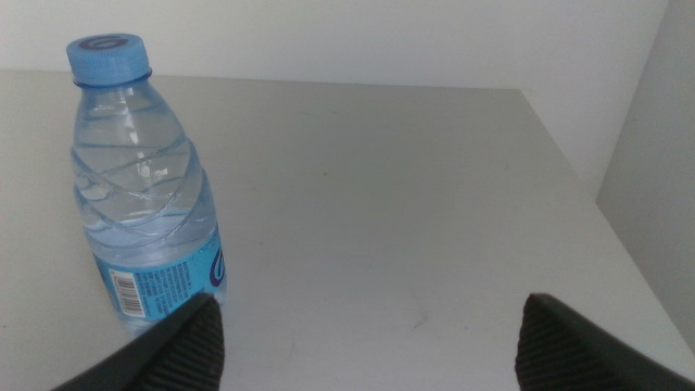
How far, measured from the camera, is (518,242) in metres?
0.363

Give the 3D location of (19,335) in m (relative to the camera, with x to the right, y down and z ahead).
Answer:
(-0.187, 0.080, 0.280)

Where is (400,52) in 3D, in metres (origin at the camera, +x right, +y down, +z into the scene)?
(0.062, -0.170, 0.589)

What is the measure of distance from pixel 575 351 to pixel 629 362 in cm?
1.0

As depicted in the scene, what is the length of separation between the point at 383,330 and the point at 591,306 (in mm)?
135

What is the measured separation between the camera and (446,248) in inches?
14.01

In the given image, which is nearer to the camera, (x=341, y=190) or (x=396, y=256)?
(x=396, y=256)

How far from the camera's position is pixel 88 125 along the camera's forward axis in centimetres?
21.6

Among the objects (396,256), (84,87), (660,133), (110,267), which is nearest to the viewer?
(84,87)

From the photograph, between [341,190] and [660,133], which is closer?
[341,190]

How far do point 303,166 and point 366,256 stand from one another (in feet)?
0.429

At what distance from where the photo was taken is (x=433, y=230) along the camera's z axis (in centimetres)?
37.2

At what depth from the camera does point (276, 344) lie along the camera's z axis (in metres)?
0.281

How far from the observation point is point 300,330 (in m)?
0.290

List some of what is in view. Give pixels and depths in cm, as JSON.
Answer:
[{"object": "blue cap", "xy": [106, 57], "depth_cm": 20.3}]

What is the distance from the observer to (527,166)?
454 millimetres

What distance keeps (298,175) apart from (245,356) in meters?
0.189

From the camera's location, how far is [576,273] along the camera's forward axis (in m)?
0.338
